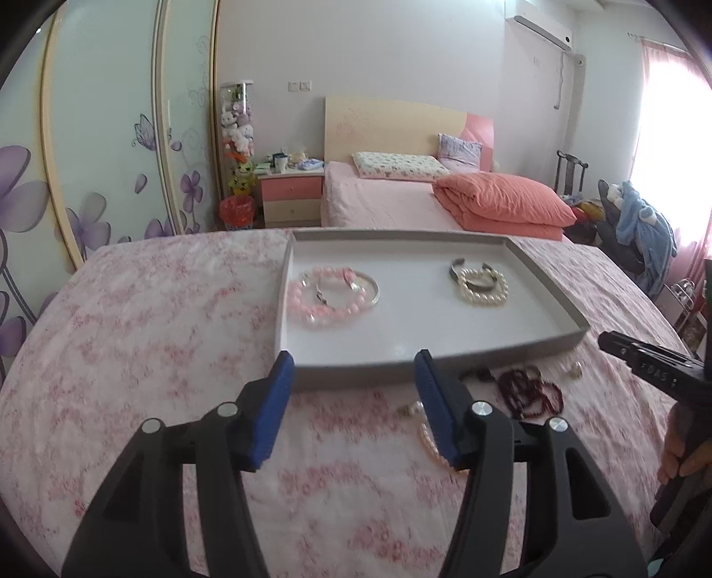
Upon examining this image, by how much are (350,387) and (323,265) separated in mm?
175

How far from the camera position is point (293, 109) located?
1739 mm

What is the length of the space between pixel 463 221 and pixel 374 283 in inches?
42.51

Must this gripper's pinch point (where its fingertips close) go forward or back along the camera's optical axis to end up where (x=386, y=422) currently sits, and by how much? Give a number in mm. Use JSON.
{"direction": "forward", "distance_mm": 52}

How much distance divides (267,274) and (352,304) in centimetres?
12.2

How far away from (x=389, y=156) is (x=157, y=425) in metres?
2.09

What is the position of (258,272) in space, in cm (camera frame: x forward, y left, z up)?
(32.1, 11.9, 2.1)

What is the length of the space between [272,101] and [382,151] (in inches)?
38.44

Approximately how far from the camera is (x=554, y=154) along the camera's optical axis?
215.9cm

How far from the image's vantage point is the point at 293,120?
1795mm

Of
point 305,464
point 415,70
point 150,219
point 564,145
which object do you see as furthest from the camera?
point 564,145

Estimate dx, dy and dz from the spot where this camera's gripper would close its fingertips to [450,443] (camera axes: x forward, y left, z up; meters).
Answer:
(-0.063, -0.028, -0.010)

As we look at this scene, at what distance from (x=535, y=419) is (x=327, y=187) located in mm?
1670

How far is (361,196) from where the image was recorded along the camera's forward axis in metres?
1.42

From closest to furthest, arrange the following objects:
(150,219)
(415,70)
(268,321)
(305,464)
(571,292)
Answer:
(305,464) → (268,321) → (571,292) → (150,219) → (415,70)

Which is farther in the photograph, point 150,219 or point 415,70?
point 415,70

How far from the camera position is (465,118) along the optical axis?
1.86m

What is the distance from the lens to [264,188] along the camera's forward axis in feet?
5.83

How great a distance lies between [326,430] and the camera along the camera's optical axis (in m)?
0.17

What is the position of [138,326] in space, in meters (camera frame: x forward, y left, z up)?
(0.230, 0.239, -0.040)

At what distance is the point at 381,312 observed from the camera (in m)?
0.28

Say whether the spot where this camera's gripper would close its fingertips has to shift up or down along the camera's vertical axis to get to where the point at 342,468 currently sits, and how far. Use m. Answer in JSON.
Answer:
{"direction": "down", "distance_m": 0.083}

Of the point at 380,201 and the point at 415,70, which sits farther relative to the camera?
the point at 415,70

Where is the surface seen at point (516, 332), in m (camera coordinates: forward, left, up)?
(0.260, -0.177, -0.046)

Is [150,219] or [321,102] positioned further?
[321,102]

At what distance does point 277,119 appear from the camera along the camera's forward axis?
69.53 inches

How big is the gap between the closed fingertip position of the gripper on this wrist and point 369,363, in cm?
5.6
